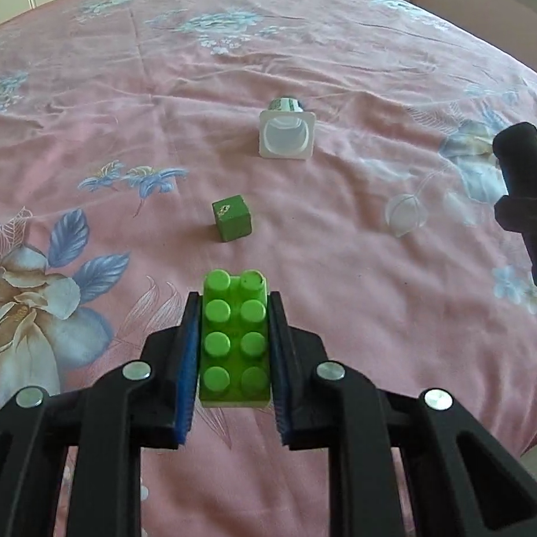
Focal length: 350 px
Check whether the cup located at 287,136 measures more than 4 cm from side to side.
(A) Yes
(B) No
(A)
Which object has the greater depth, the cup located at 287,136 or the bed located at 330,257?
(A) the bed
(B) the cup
(B)
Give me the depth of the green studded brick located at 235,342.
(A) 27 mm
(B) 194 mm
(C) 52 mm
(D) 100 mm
(D)
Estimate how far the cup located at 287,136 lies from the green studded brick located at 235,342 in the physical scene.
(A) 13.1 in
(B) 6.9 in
(A)
